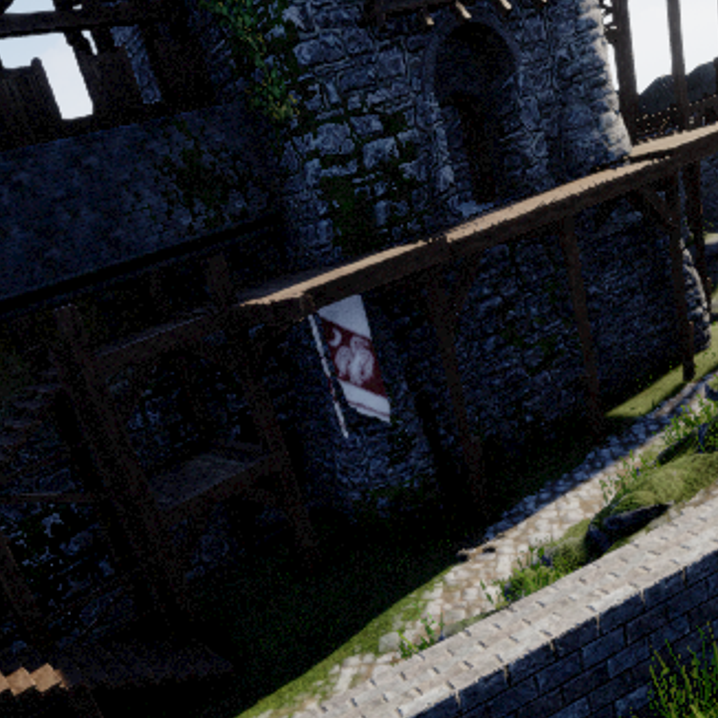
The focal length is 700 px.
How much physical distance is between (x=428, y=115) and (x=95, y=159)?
7.68 meters

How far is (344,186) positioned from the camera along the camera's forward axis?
16769 millimetres

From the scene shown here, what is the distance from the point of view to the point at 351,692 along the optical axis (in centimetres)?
434

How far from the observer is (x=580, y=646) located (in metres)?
4.53

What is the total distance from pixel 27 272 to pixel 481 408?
35.6 ft

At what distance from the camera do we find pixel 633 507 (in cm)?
1090

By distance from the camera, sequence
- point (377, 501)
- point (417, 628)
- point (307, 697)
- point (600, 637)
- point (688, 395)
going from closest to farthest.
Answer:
point (600, 637)
point (307, 697)
point (417, 628)
point (377, 501)
point (688, 395)

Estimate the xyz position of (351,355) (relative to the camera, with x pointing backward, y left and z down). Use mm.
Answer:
(-13781, 185, 34)

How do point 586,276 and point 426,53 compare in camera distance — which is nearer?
point 426,53

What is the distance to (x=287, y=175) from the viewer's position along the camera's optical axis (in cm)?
1744

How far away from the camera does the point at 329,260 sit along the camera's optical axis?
17.0 metres

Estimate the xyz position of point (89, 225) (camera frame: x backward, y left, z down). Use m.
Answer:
(-15.15, 5.71, -2.68)

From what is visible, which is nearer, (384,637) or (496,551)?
(384,637)

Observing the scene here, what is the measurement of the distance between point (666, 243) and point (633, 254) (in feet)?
3.48

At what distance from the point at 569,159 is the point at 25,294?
14448 millimetres

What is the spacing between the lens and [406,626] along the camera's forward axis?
12.0 meters

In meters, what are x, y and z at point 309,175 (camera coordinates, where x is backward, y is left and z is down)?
(-16.77, 1.18, -3.95)

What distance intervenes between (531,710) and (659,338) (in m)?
19.1

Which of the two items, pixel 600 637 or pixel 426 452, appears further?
pixel 426 452

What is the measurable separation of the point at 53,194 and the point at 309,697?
11.1 m

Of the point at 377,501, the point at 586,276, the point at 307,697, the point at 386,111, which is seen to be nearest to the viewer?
the point at 307,697

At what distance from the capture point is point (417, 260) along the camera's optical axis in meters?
14.1

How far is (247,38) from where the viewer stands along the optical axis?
16.8 m
